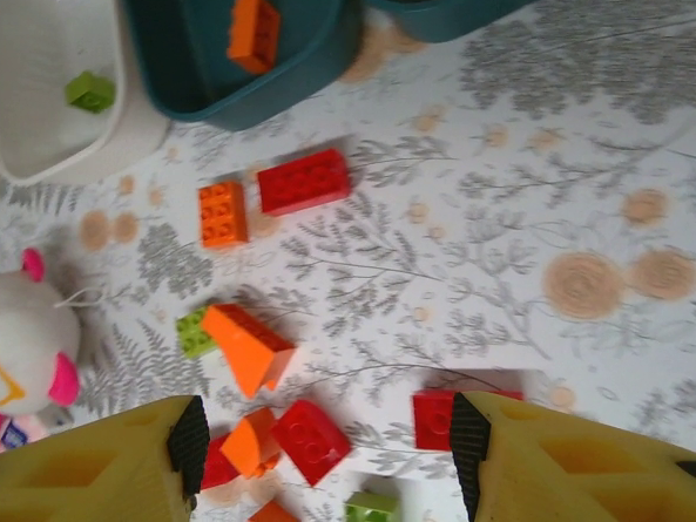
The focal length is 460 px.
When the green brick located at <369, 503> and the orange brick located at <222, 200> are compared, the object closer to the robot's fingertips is the green brick.
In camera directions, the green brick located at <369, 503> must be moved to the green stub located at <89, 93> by 24 centimeters left, 30 centimeters up and 13 centimeters forward.
